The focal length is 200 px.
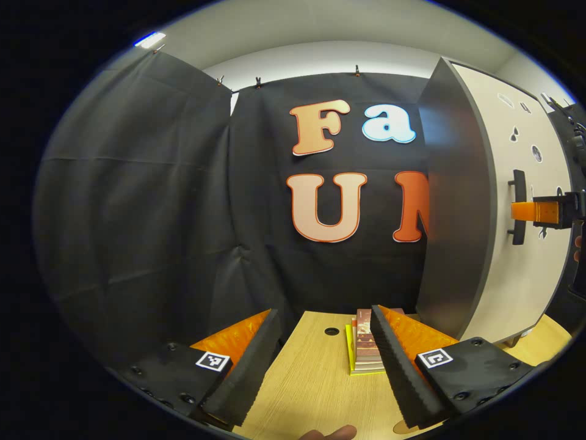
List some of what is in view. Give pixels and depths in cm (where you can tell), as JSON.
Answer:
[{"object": "wooden table", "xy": [304, 392]}, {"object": "cabinet", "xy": [463, 213], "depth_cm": 30.7}, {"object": "handle", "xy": [519, 189]}]

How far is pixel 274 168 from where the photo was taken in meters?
0.849

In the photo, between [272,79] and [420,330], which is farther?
[272,79]

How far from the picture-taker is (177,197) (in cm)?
59.5

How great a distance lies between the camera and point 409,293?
678 millimetres

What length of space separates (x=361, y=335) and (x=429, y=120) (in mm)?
765

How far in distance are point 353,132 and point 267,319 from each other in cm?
84.2

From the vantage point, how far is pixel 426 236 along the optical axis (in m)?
0.640

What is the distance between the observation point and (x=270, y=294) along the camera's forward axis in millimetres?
885

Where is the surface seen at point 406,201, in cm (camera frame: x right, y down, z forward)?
(42.7, -8.3, 65.6)

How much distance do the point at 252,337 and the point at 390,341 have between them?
83 mm

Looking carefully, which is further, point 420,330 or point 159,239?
point 159,239

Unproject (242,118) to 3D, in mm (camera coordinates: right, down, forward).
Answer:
(-272, -554, 828)

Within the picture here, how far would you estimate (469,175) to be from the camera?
0.269 metres

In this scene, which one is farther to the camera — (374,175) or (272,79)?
(272,79)

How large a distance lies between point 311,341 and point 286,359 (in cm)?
13.4

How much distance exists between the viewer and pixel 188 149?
2.058 ft

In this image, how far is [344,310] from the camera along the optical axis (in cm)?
78.9
